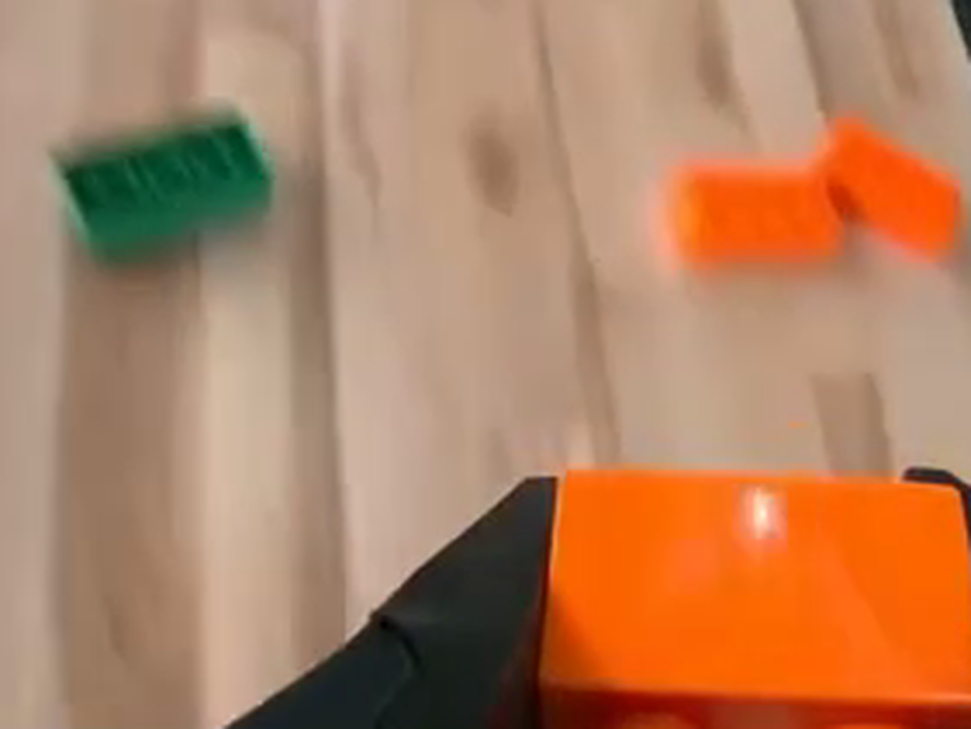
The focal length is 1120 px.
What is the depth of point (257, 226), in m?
0.402
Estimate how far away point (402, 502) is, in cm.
37.7
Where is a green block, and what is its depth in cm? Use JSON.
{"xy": [174, 181], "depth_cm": 37.9}
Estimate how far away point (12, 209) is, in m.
0.377
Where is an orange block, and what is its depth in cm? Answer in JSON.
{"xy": [765, 665], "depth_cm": 7.9}
